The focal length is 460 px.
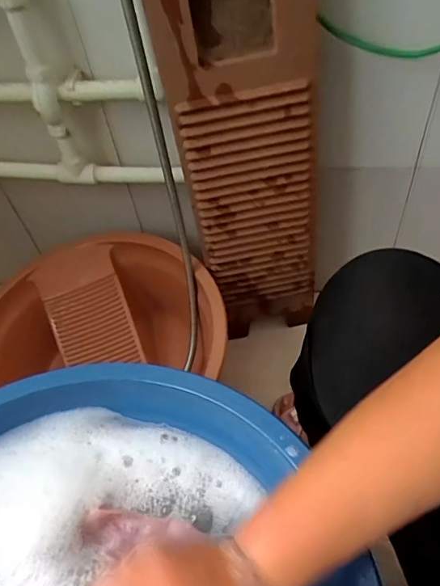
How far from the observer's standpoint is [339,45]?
24.58 inches

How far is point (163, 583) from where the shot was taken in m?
0.232

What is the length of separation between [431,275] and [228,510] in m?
0.284

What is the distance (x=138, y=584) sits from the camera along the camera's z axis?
0.230 m

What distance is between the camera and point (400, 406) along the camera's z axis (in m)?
0.272

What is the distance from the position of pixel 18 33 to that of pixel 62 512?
0.607m

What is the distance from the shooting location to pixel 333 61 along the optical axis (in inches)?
25.58

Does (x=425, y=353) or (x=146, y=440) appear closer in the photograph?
(x=425, y=353)

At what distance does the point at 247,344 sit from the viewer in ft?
3.170

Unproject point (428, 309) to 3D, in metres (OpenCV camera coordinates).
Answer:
(0.186, 0.017, 0.402)

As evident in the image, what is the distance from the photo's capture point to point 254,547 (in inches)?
10.09

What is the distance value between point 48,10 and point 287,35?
322 mm

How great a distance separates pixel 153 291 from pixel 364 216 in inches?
17.39

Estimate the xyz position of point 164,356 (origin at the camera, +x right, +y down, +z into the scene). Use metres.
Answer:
(-0.125, 0.153, 1.051)

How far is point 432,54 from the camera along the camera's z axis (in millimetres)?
611

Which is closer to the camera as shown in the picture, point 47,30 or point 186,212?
point 47,30

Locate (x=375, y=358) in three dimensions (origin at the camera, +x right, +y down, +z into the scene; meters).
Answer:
(0.149, 0.064, 0.426)

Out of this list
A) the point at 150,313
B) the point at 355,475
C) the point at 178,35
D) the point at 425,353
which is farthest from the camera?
the point at 150,313

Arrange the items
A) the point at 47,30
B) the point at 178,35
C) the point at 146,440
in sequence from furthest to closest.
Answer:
1. the point at 47,30
2. the point at 178,35
3. the point at 146,440

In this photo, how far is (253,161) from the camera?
2.347 ft

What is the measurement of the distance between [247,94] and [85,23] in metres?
0.234

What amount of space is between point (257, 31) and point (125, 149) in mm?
295
